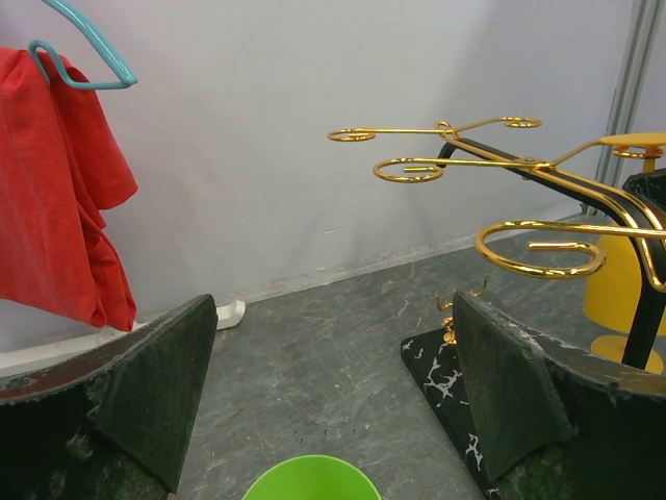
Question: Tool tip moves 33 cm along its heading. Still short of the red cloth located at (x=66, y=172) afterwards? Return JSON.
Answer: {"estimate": false}

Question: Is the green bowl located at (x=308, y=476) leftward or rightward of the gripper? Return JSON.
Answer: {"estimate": "left"}

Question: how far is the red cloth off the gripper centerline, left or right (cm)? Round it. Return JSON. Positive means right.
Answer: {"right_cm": -21}

